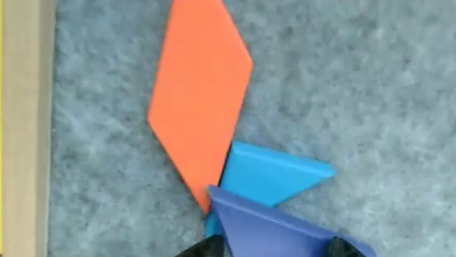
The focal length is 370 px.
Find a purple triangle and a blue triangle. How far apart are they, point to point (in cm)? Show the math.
Purple triangle: pixel (279, 252), depth ≈ 12.0 cm
Blue triangle: pixel (271, 178), depth ≈ 11.5 cm
Gap across the image ≈ 2.4 cm
Depth gap = 12.0 − 11.5 = 0.5 cm
Straight-line distance = √(gap across the image² + depth gap²) = √(2.4² + 0.5²) = 2.5 cm
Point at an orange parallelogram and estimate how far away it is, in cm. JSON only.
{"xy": [199, 87], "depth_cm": 10.5}
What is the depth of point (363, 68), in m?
0.113
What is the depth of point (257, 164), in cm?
11.3
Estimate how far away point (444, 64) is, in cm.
11.4
